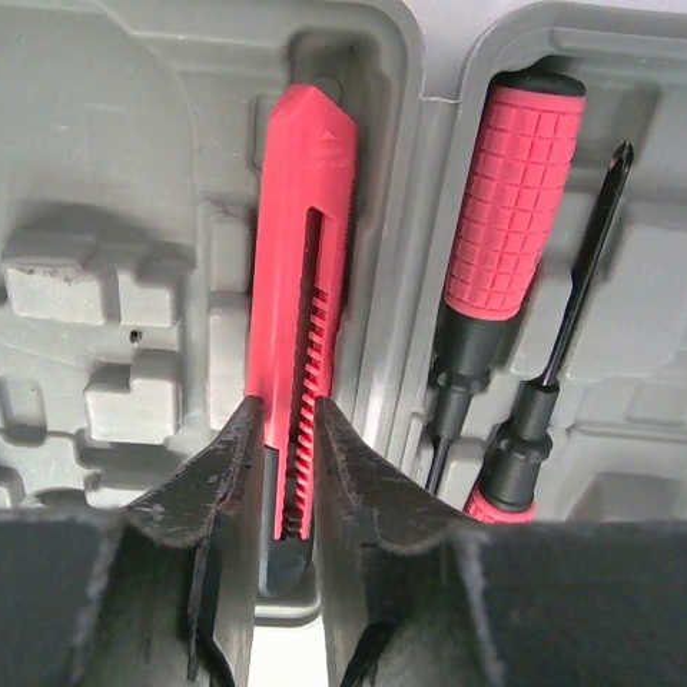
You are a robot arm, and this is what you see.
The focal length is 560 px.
<question>If an ultrasonic sensor beside the lens pinged both, which echo would return first: the red-handled screwdriver at (534, 110) or the thin screwdriver at (501, 497)?</question>
<answer>The red-handled screwdriver.</answer>
<question>Compared with the thin screwdriver at (501, 497), does the red-handled screwdriver at (534, 110) need the focus ring turned more toward minimum focus?</question>
<answer>Yes.</answer>
